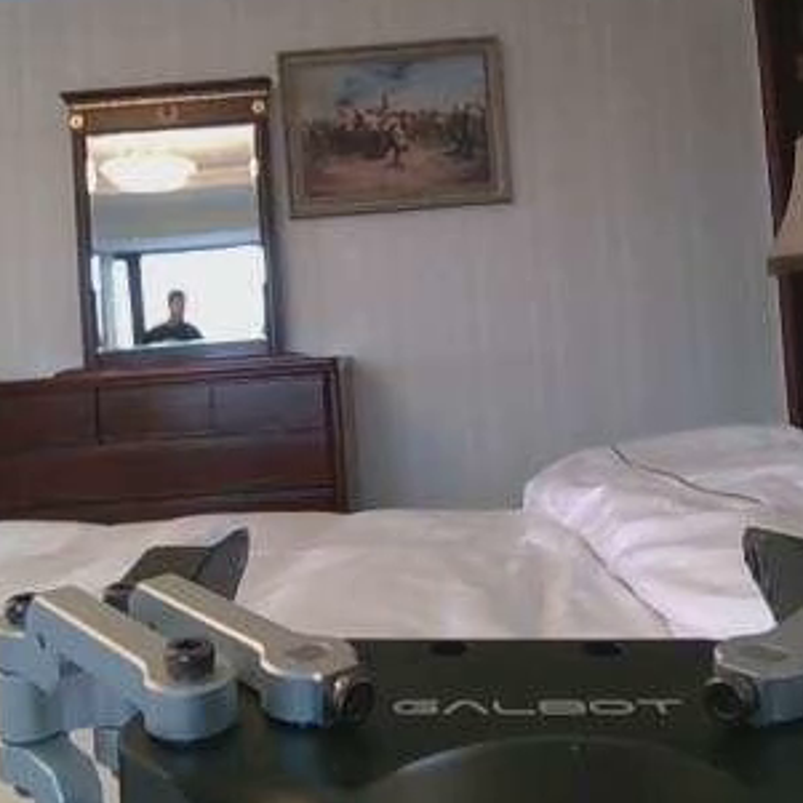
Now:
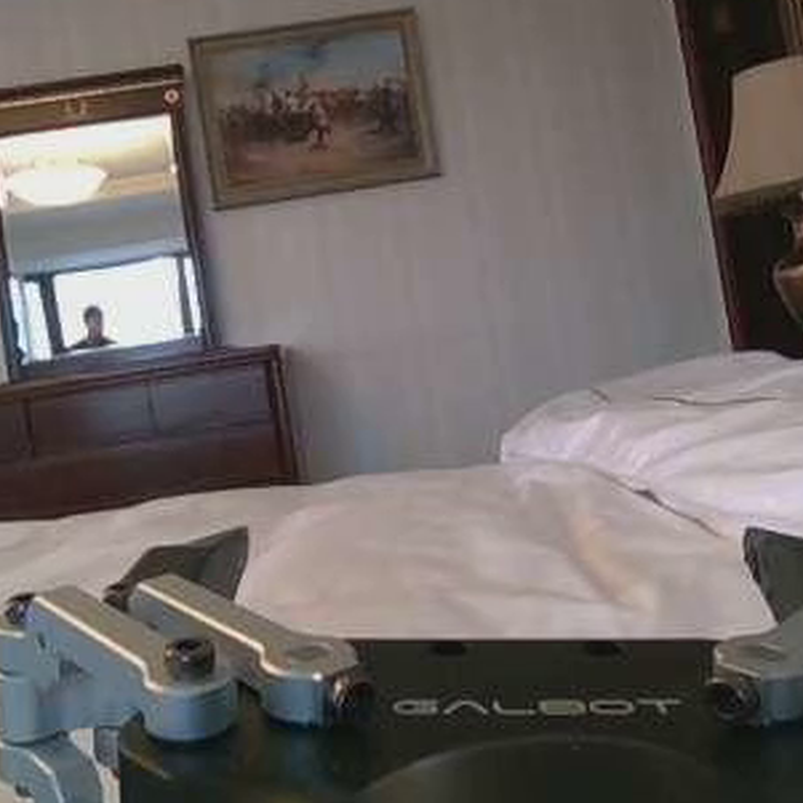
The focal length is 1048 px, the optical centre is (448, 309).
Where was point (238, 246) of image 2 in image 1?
[310, 256]
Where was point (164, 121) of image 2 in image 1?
[249, 130]
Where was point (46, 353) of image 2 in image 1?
[125, 338]
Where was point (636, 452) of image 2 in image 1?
[619, 536]
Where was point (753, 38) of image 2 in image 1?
out of view
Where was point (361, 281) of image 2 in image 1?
[425, 299]
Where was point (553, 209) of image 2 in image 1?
[619, 243]
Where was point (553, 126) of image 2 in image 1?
[626, 161]
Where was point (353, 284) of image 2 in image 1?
[417, 301]
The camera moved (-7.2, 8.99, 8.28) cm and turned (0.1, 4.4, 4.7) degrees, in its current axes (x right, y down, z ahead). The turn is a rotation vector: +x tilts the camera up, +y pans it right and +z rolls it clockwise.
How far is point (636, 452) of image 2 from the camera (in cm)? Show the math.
In image 1: (619, 536)
Lens distortion: small
Without the rotation = (619, 536) rotated by (-0.1, -4.4, -4.7) degrees = (555, 524)
Shift in x = 555 - 636 = -81 px
Pixels from centre = 555 - 448 = 107 px
Depth = (focal length * move right - pixels from centre * move ahead) / shift = (1048 * (-7.2) - 107 * 8.28) / (-81) = (-7545.6 - 885.96) / (-81) = -8431.56 / (-81) = 104.1 cm
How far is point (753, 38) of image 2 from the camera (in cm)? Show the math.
In image 1: out of view, so can't triangulate
Depth by eye ≈ 362.1 cm
